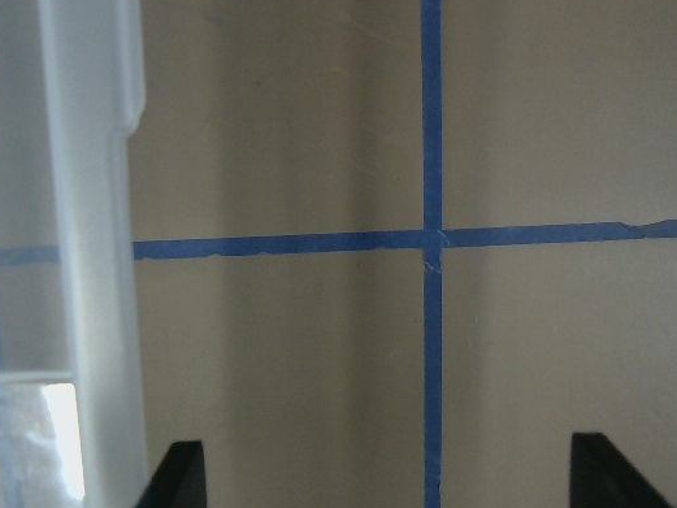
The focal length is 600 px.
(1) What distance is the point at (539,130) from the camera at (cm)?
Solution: About 31.2 cm
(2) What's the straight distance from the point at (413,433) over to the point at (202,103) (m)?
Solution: About 0.215 m
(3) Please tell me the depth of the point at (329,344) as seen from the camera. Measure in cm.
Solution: About 33.4 cm
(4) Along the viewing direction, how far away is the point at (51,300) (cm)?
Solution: About 31.9 cm
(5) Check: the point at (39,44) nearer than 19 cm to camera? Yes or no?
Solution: No
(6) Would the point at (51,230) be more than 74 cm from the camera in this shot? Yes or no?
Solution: No
